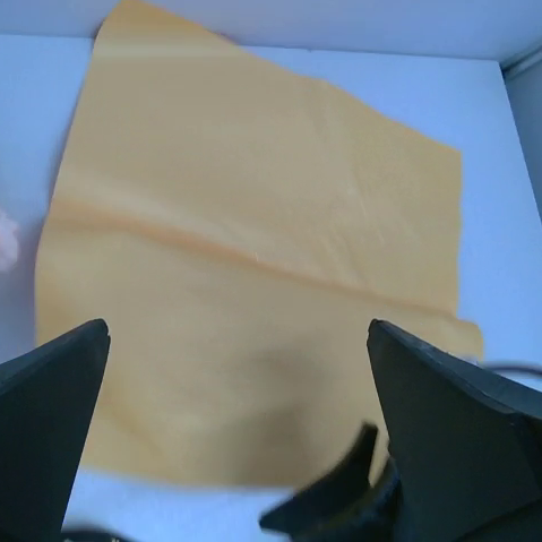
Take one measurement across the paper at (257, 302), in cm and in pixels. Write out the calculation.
Physical size ≈ 51.7 cm
Opposite edges: (207, 483), (320, 81)
Apparent size = √((320 - 207)² + (483 - 81)²) = 418 px
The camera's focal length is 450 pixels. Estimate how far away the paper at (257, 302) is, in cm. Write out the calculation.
Depth = focal length × physical size / apparent size = 450 × 51.7 / 418 = 55.7 cm
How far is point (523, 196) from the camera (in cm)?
72.7
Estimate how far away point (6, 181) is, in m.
0.430
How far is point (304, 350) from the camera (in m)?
0.527
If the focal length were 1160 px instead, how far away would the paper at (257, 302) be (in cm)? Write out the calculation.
Depth = focal length × physical size / apparent size = 1160 × 51.7 / 418 = 143.5 cm
